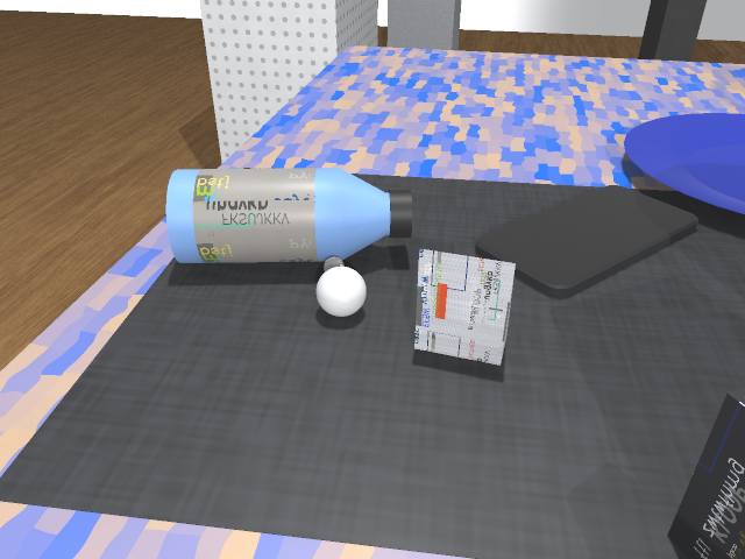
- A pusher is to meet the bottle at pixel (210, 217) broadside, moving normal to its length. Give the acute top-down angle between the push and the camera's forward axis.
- 2 deg
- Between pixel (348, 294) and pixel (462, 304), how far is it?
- 6 cm
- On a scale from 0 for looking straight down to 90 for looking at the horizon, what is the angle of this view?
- 57 deg
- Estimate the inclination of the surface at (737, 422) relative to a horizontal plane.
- 90 deg
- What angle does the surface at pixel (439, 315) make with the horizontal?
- 90 deg
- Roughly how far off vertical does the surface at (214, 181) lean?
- 74 deg
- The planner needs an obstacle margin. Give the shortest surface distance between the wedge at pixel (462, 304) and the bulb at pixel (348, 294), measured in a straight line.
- 3 cm
